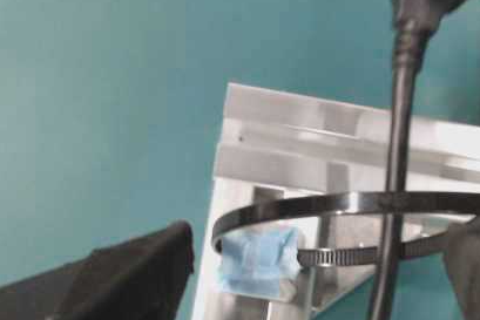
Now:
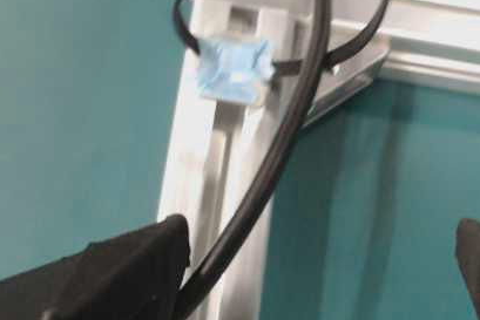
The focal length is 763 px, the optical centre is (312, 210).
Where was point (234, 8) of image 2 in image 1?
[257, 192]
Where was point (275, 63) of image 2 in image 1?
[301, 252]
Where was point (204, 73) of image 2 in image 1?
[226, 269]
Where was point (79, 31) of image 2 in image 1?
[93, 198]
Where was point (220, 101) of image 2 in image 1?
[242, 296]
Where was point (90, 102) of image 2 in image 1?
hidden
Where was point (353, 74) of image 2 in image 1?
hidden
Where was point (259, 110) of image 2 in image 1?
[285, 305]
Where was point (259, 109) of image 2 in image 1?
[285, 304]
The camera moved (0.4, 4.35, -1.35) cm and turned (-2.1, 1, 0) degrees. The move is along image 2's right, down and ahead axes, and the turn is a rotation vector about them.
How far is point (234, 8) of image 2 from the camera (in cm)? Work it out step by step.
Match in image 1: (257, 192)
Lens distortion: small
Corrected for the turn = (257, 192) rotated by (2.1, -1, 0) degrees = (243, 164)
Shift in y = 164 - 8 = 156 px
Pixels from centre = 164 - 210 = -46 px
Depth = (focal length * move down - pixels from centre * move ahead) / shift = (763 * 4.35 - (-46) * (-1.35)) / 156 = (3319.05 - 62.1) / 156 = 3256.95 / 156 = 20.9 cm
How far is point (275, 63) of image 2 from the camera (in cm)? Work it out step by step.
Match in image 1: (301, 252)
Lens distortion: small
Corrected for the turn = (301, 252) rotated by (2.1, -1, 0) degrees = (288, 224)
Shift in y = 224 - 63 = 161 px
Pixels from centre = 224 - 210 = 14 px
Depth = (focal length * move down - pixels from centre * move ahead) / shift = (763 * 4.35 - 14 * (-1.35)) / 161 = (3319.05 - (-18.9)) / 161 = 3337.95 / 161 = 20.7 cm
